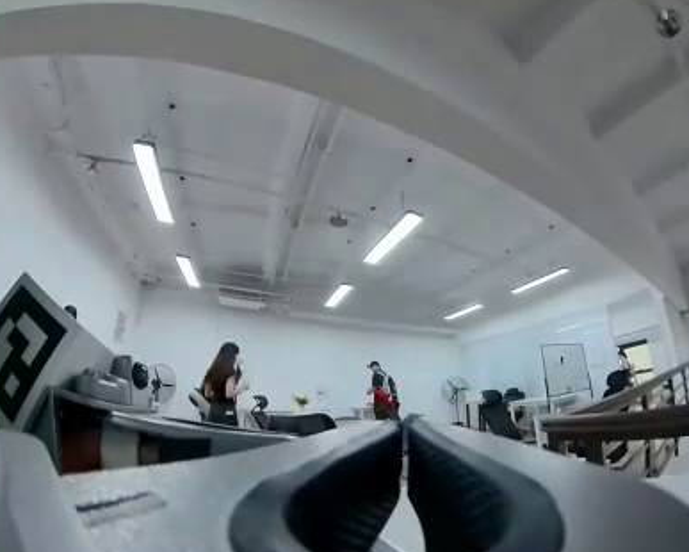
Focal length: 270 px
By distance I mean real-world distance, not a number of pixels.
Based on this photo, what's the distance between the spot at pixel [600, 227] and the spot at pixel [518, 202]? approx 1.76 m
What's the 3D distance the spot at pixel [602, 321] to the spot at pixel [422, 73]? Estimated: 5.30 m.
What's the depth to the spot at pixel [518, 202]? Maybe 3.08 m.
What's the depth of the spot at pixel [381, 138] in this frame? Looks like 2.67 m.
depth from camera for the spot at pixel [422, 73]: 0.90 m or so.
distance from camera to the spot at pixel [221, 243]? The spot at pixel [221, 243] sits about 4.47 m away.
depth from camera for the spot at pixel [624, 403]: Estimated at 0.94 m.
